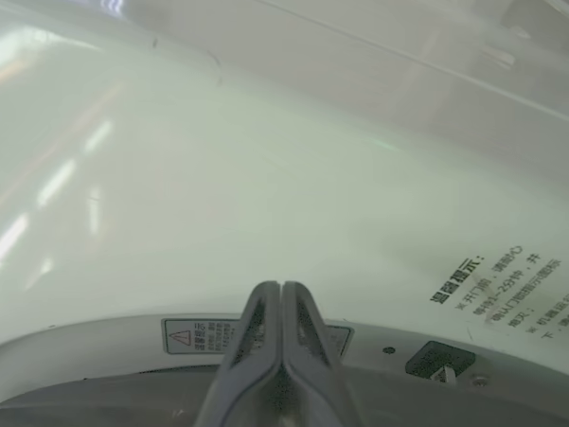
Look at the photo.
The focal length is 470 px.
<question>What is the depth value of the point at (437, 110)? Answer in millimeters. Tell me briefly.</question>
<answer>The depth of the point at (437, 110) is 122 millimeters.</answer>
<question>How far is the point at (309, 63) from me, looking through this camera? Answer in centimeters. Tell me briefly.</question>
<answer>The point at (309, 63) is at a depth of 11.4 centimeters.</answer>
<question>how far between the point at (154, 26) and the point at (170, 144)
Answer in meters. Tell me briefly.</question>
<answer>Measured in 3D, the distance from the point at (154, 26) to the point at (170, 144) is 0.026 meters.</answer>
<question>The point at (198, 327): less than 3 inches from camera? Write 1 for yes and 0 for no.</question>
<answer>0</answer>
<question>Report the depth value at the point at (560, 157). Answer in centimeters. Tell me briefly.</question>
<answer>In camera coordinates, the point at (560, 157) has a depth of 12.9 centimeters.</answer>
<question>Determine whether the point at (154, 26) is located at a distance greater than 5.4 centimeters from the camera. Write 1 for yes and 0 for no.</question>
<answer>1</answer>
